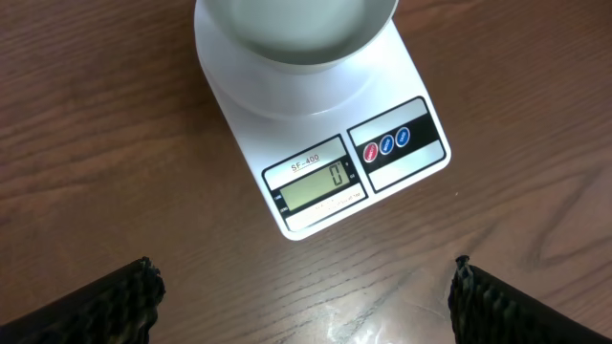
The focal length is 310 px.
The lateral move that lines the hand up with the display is 16 millimetres to the right.
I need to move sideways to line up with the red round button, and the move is 49 millimetres to the right.
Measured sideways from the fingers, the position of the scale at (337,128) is 22 millimetres to the right.
